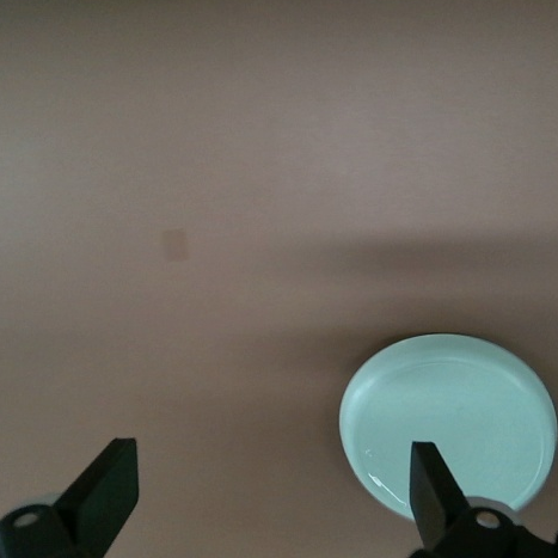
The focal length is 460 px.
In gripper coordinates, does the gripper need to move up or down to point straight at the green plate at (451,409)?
down
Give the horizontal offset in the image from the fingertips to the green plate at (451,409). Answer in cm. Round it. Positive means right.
+13
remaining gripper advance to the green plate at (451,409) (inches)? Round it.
8
